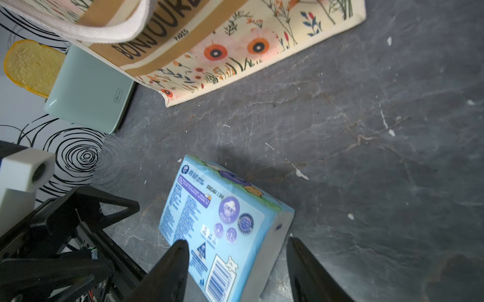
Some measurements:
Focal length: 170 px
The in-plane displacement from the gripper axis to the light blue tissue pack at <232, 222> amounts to 5 mm to the left and 31 mm down.
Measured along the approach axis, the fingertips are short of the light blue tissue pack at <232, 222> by 43 mm.
